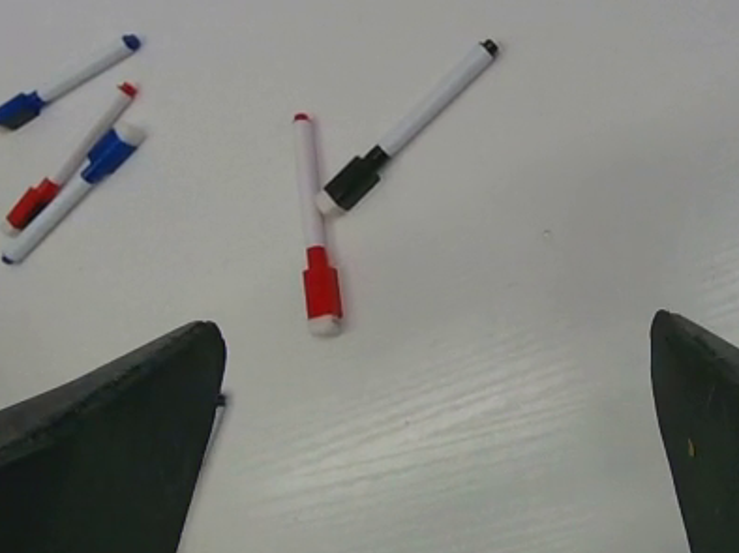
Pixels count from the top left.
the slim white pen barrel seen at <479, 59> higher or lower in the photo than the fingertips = Higher.
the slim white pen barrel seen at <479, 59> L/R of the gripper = Right.
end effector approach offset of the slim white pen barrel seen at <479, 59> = 20.2 centimetres.
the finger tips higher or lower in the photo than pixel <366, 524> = Higher.
